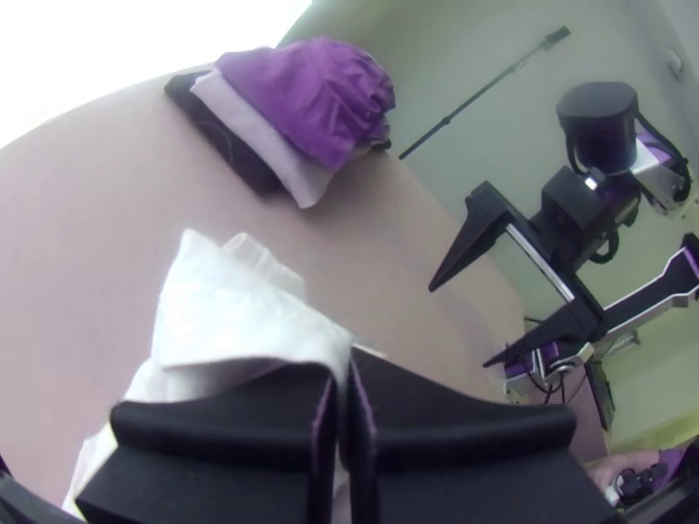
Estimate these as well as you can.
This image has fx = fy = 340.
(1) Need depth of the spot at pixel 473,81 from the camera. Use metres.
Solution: It's about 1.262 m away.
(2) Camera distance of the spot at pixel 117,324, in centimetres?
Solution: Maybe 17.3 cm.
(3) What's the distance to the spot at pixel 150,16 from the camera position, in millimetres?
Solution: Looks like 314 mm.
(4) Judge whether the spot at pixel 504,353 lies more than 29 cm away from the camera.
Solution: no
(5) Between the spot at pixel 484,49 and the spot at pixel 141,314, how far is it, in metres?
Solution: Approximately 1.584 m.
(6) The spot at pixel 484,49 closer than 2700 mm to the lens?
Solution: yes
